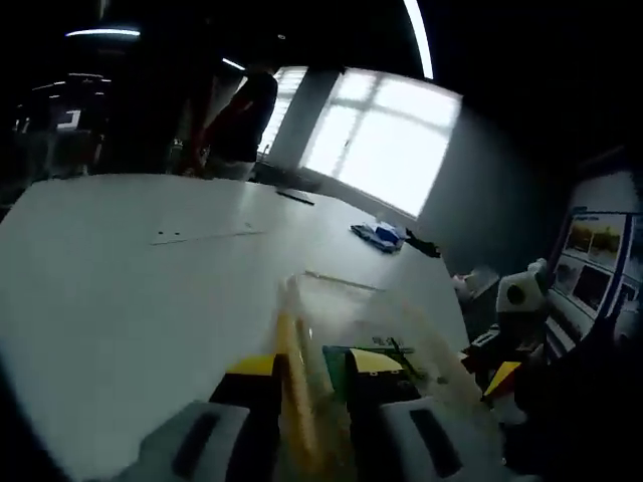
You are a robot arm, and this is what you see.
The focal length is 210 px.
how much farther the surface at (243, 164) is than the surface at (212, 271) = 2.7 ft
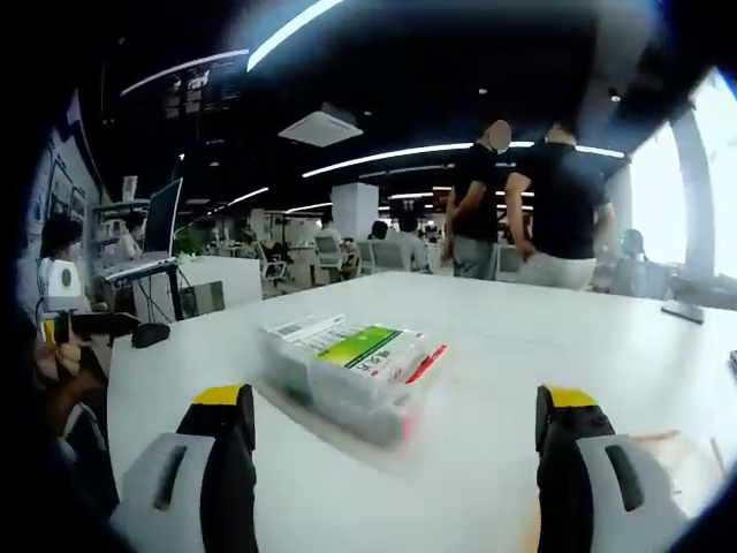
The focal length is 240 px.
how much farther the surface at (362, 196) is than the surface at (318, 115) = 8.0 ft
